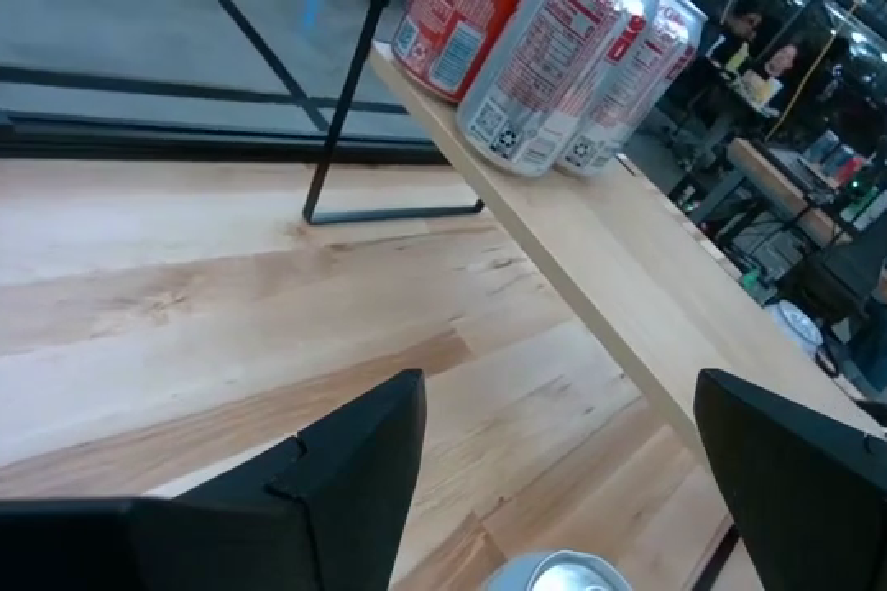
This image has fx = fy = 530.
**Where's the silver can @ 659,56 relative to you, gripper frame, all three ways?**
6.8 cm right, 7.9 cm up and 21.6 cm forward in the hand's frame.

